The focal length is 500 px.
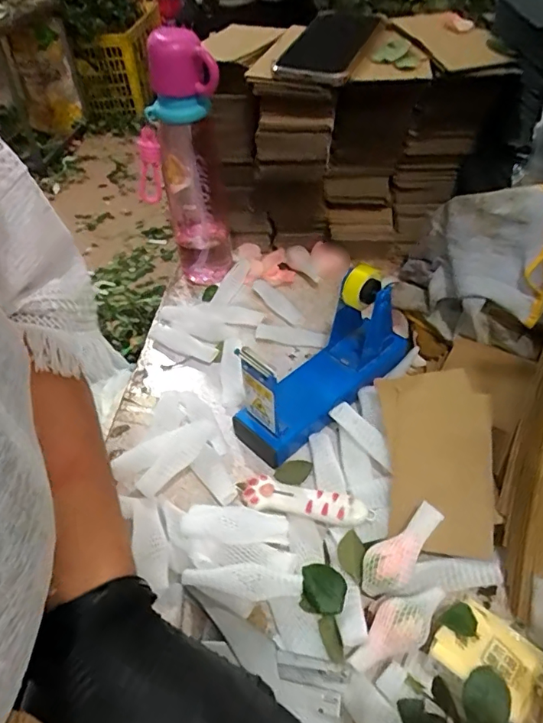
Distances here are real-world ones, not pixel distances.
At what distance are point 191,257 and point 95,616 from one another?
523 mm

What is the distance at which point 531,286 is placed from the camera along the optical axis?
494mm

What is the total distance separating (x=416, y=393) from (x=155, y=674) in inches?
12.64

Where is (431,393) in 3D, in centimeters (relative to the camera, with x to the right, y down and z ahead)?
(14.5, 2.9, 45.2)

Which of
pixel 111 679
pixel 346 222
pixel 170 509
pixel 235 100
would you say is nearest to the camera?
pixel 111 679

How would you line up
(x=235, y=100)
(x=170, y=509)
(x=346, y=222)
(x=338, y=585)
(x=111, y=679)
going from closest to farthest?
(x=111, y=679), (x=338, y=585), (x=170, y=509), (x=235, y=100), (x=346, y=222)

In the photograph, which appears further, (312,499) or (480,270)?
(480,270)

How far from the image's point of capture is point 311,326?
625mm

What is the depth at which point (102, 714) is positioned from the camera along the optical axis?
20.2 cm

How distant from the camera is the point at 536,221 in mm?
478

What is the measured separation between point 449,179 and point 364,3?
2.483 feet

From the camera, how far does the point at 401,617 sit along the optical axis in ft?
1.145

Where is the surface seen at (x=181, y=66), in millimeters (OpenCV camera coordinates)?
(-87, -287, 486)

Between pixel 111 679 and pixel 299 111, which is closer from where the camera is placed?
pixel 111 679

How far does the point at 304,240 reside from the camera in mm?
736

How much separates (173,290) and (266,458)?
315mm

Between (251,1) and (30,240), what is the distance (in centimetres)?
126.1

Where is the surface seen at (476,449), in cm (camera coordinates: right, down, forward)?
(17.5, 7.5, 42.7)

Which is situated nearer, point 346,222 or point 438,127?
point 438,127

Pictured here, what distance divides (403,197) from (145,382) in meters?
0.420

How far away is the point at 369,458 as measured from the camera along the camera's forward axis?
46.4cm

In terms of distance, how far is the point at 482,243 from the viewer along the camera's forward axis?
509mm

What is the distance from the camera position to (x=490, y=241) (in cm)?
50.5
